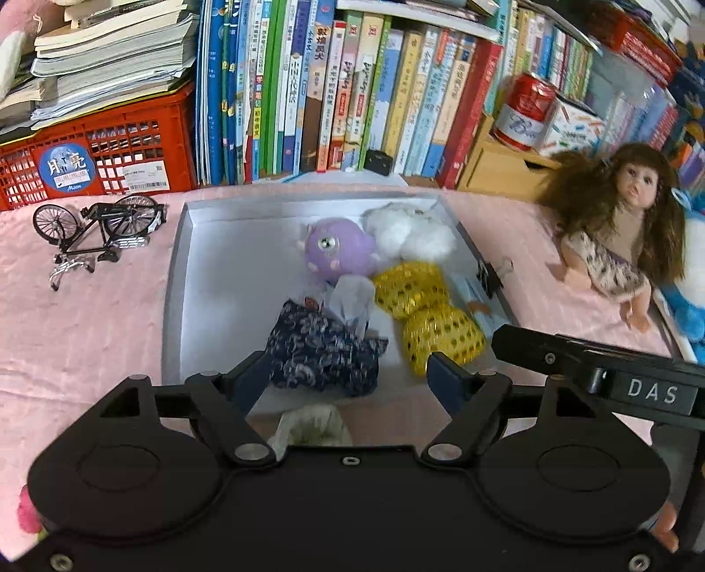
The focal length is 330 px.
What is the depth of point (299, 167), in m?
0.434
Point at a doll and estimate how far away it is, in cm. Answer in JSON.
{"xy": [622, 221], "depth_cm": 34.2}
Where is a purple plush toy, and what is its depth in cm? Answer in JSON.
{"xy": [339, 247], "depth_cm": 30.2}
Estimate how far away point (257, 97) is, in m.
0.325
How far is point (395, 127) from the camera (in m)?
0.424
